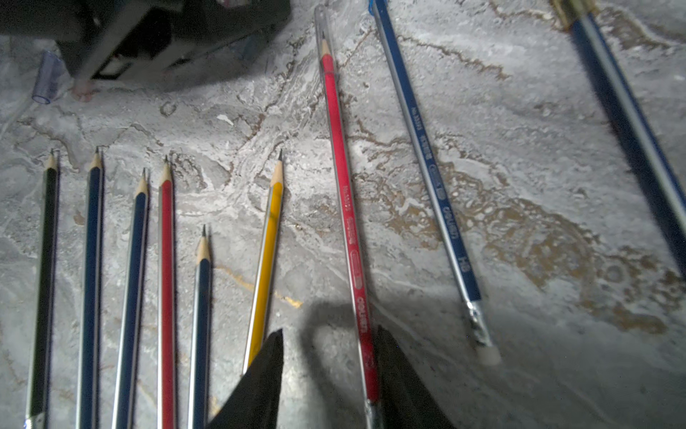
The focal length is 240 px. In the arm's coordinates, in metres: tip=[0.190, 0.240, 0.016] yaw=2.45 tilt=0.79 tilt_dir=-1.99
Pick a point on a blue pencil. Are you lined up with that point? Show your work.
Blue pencil: pixel (434, 178)
Going straight down, the gripper lands at: (340, 341)
Gap right in the image ≈ 0.044 m
Gap up in the image ≈ 0.063 m
Image right, in the arm's axes = (cos(yaw), sin(yaw)) = (cos(2.45), sin(2.45)) = (-0.770, 0.638)
Image up, in the arm's axes = (-sin(yaw), cos(yaw)) = (-0.638, -0.770)
Move = gap right * image right + gap up * image up = 0.044 * (-0.770, 0.638) + 0.063 * (-0.638, -0.770) = (-0.074, -0.020) m
Goal = tip + move = (0.190, 0.240) + (-0.074, -0.020) = (0.116, 0.220) m
Length of the move = sqrt((-0.074)^2 + (-0.020)^2) = 0.077 m
Lined up (within 0.02 m)? 0.077 >= 0.02, so no
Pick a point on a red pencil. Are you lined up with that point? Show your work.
Red pencil: pixel (341, 193)
Going straight down, the gripper lands at: (340, 341)
Gap right in the image ≈ 0.003 m
Gap up in the image ≈ 0.061 m
Image right, in the arm's axes = (cos(yaw), sin(yaw)) = (cos(2.45), sin(2.45)) = (-0.770, 0.638)
Image up, in the arm's axes = (-sin(yaw), cos(yaw)) = (-0.638, -0.770)
Move = gap right * image right + gap up * image up = 0.003 * (-0.770, 0.638) + 0.061 * (-0.638, -0.770) = (-0.041, -0.045) m
Goal = tip + move = (0.190, 0.240) + (-0.041, -0.045) = (0.149, 0.195) m
Length of the move = sqrt((-0.041)^2 + (-0.045)^2) = 0.061 m
Lined up (within 0.02 m)? 0.061 >= 0.02, so no
